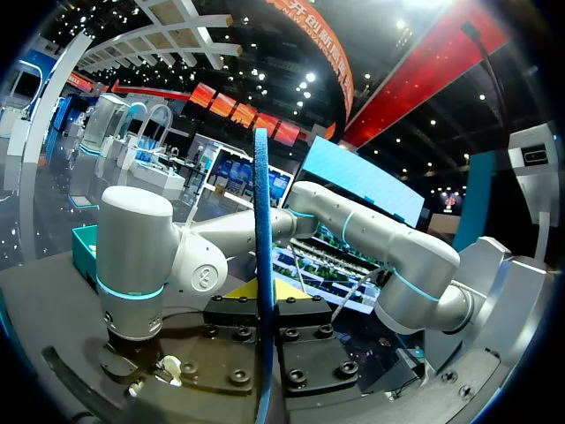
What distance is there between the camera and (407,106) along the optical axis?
312.2 centimetres

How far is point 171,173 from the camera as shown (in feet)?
15.384

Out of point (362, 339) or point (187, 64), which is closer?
point (362, 339)

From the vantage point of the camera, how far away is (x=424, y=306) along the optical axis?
208 millimetres

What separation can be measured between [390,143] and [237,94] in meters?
5.907

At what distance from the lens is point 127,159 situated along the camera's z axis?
13.135ft

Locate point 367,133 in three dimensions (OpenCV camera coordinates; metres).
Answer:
(2.848, -2.413, 4.965)

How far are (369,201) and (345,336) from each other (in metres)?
1.744

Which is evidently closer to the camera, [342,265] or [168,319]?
[168,319]

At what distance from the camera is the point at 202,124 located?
6.100 metres

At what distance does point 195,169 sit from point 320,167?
493.3 centimetres

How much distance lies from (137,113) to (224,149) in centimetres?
342.0

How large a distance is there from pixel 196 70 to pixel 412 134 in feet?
25.629

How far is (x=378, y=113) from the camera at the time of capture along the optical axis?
3.987 m

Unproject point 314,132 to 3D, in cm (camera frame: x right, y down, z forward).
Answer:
(140.7, -289.3, 629.9)

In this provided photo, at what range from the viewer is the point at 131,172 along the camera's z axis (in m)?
4.135

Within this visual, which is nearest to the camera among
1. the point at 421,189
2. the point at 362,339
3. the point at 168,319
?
the point at 168,319

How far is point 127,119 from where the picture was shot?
3951mm

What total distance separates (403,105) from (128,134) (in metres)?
7.527

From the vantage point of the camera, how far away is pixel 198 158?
6.100 metres

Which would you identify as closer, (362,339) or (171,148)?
(362,339)

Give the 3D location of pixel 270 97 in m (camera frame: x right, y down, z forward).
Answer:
(-0.202, -4.169, 5.956)

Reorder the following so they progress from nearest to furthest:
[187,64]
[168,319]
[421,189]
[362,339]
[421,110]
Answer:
1. [168,319]
2. [362,339]
3. [421,110]
4. [187,64]
5. [421,189]
